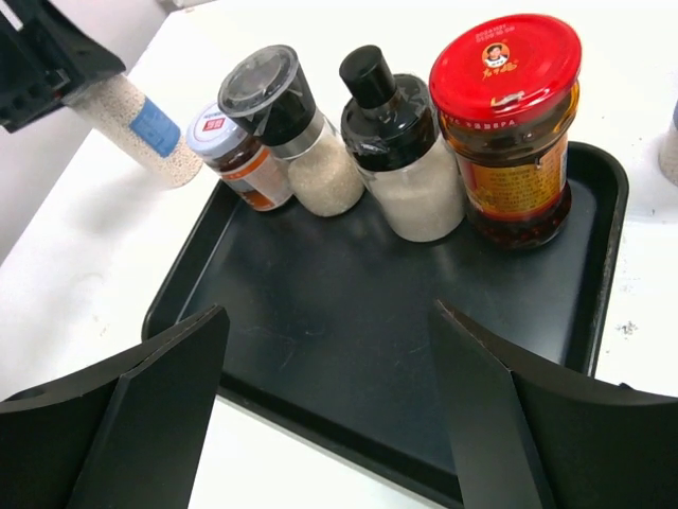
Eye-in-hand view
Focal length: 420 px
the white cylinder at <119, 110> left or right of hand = Left
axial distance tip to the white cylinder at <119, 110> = 28.0 centimeters
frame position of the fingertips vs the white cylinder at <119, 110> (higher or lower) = Lower
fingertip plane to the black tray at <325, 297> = 10.9 centimeters
